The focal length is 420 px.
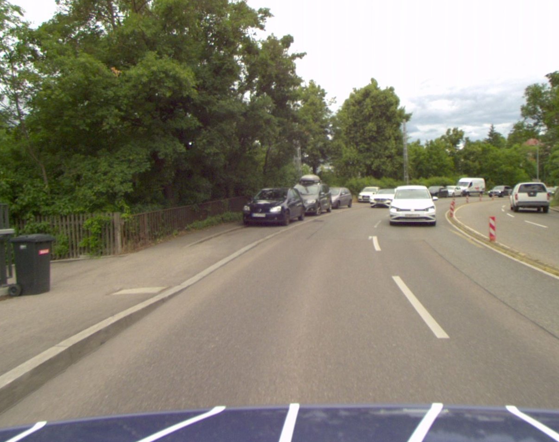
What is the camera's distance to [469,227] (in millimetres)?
16530

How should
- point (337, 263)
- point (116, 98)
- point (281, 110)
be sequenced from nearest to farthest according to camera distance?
point (337, 263), point (116, 98), point (281, 110)

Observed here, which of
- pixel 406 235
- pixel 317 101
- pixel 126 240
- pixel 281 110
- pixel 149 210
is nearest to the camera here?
pixel 126 240

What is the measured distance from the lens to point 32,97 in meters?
9.95

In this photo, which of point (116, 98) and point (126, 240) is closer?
point (116, 98)

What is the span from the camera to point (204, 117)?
1379 cm

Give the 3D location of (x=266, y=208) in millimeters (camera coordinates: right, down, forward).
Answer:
(-446, -472, 15770)

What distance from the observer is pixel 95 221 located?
10.5 metres

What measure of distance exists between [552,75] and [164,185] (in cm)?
4092

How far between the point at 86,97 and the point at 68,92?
95 centimetres

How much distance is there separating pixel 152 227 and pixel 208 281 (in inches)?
190

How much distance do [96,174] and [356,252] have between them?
6952 millimetres

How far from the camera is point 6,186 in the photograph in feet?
33.1

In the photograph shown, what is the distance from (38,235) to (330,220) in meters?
13.1

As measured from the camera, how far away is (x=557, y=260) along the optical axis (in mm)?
9225

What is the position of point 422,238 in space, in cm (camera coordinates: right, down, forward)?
(462, 54, 1346)

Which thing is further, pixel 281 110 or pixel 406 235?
pixel 281 110

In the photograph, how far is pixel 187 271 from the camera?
8656 mm

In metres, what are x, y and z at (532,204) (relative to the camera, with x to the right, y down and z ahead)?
(13.93, -0.93, 22.66)

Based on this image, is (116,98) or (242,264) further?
(116,98)

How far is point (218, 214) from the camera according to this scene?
16636mm

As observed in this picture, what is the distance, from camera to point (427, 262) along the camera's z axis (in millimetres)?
9208

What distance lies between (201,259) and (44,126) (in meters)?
4.89
